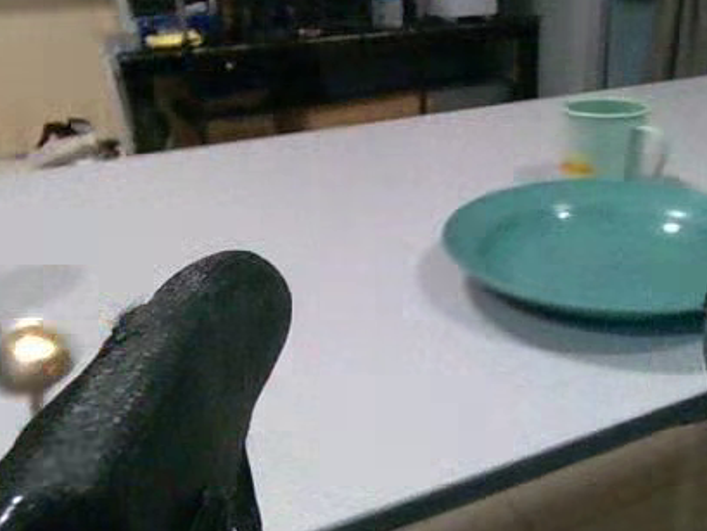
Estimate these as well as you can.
The range from the camera to point column 552, row 357 is 0.375 m.
From the viewpoint of this photo, point column 683, row 234 is 0.475 m away.
Seen from the camera, point column 114, row 383 lies at a depth of 0.069 m.
